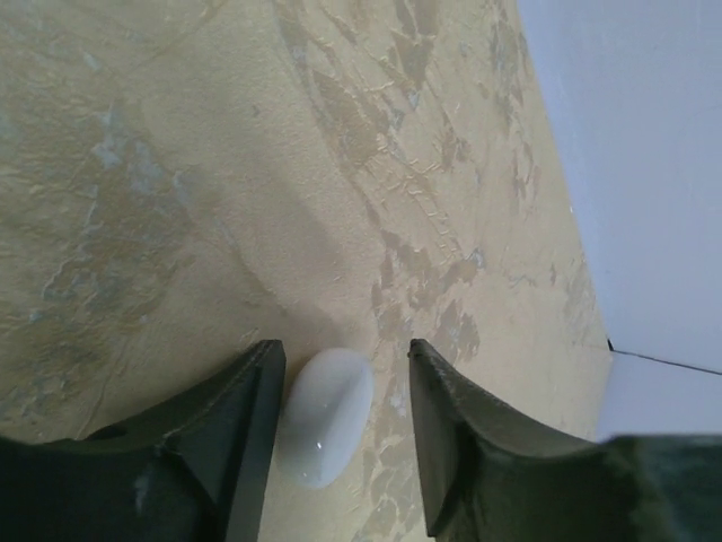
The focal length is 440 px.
<question>Please identify which of the point at 586,341 and the point at 492,96 is nearest the camera.</question>
<answer>The point at 492,96.</answer>
<question>How far away does the point at 366,488 sit from the point where this was shot?</question>
<answer>Approximately 21.2 centimetres.</answer>
<question>Estimate how far from the lens the point at 511,347 is.</question>
<answer>Approximately 33.9 centimetres.</answer>
<question>When you look at this picture and think about how far things are from the camera, which would you say is nearer, the point at 442,499 or the point at 593,375?</question>
<answer>The point at 442,499.</answer>
<question>What's the camera depth reading for the point at 6,132?</question>
<answer>Approximately 9.1 centimetres.</answer>
